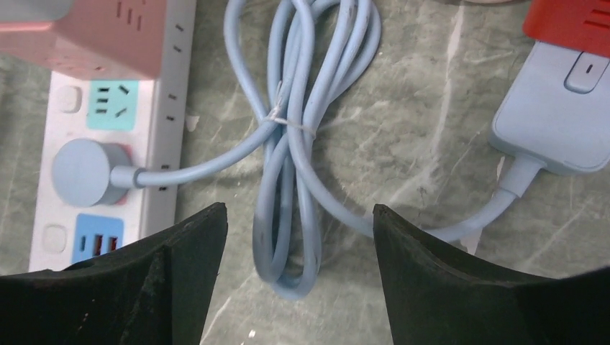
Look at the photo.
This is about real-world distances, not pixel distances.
Going straight from the point at <99, 261> to the point at <448, 247> covers 95 mm.
Going straight from the point at <414, 217> to the point at <16, 141> covers 292 mm.
Going straight from the point at <365, 46> to the point at <380, 316> covers 148 mm.
Of the two, the point at <414, 123> and the point at <16, 141>, the farther is the point at <16, 141>.
In camera coordinates, the point at <448, 247> has a depth of 91 mm.
Of the two, the point at <380, 316> and the point at <99, 261>, the one nearest the camera is the point at <99, 261>.
The point at <414, 217> lies at roughly 167 mm from the camera.
The z-distance from the camera to the point at <365, 46> is 172 mm.
